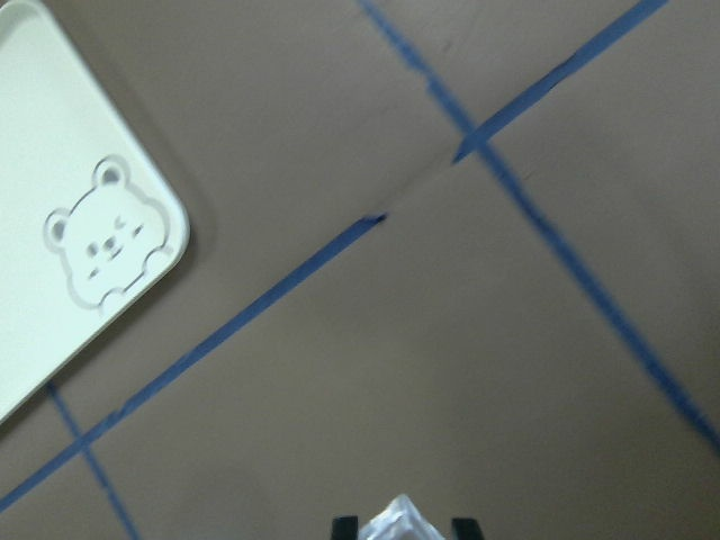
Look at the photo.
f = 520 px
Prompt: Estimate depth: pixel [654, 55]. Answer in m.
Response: 0.286 meters.

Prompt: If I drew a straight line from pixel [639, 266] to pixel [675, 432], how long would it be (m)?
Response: 0.095 meters.

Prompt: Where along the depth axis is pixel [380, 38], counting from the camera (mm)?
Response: 335 millimeters.

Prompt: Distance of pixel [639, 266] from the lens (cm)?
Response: 29.2 centimeters.

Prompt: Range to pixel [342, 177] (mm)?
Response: 347 millimeters.

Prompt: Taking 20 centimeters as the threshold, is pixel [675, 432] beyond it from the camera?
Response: Yes.

